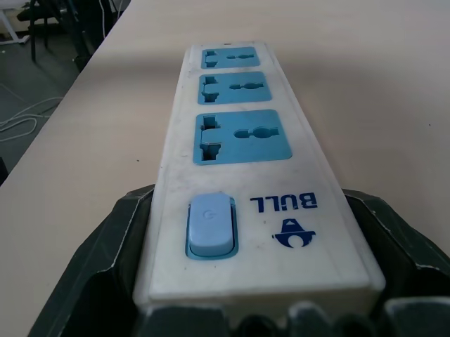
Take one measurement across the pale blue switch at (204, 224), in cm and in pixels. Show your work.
Actual span ≈ 1.1 cm
Edges: (188, 224), (232, 224)
Span in the image = 232 − 188 = 44 px
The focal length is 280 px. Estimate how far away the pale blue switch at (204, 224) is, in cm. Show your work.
Depth = focal length × actual span ÷ span in the image = 280 × 1.1 ÷ 44 = 7.0 cm
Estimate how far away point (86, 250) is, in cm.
6.2
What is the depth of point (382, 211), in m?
0.070
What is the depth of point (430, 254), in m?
0.060
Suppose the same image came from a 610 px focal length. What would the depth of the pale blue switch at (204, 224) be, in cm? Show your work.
Depth = focal length × actual span ÷ span in the image = 610 × 1.1 ÷ 44 = 15.2 cm
